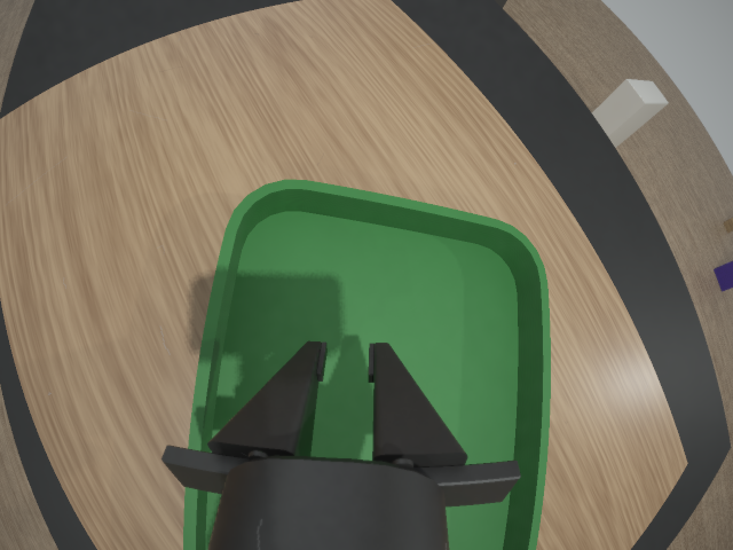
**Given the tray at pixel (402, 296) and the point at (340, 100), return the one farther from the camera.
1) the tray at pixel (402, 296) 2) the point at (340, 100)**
2) the point at (340, 100)

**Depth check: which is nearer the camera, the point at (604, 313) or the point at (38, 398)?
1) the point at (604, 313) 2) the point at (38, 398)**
2) the point at (38, 398)

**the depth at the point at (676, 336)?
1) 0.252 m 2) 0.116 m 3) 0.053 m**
1) 0.252 m

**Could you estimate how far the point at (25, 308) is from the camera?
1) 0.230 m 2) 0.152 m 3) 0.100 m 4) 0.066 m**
2) 0.152 m

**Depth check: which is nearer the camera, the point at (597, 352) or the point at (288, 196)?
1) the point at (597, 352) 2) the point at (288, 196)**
2) the point at (288, 196)

